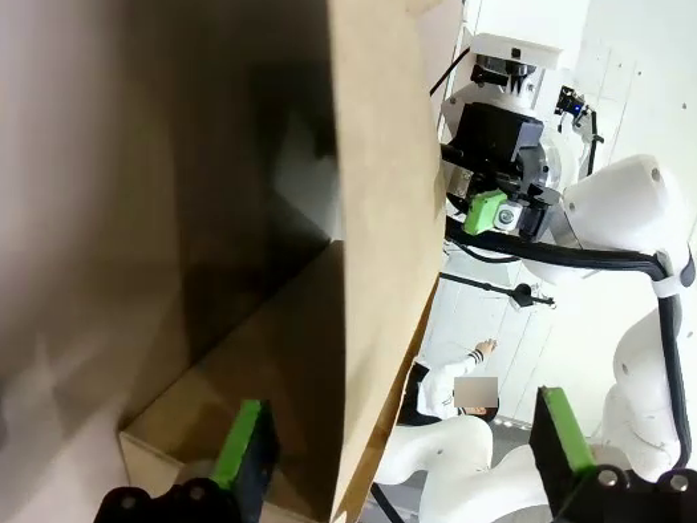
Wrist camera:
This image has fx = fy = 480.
The image puts pixel (9,16) at a depth of 74 mm.
The camera is separated from pixel (125,381) by 159 mm.
Between pixel (643,76) and pixel (9,16), the distance is 3176 mm.
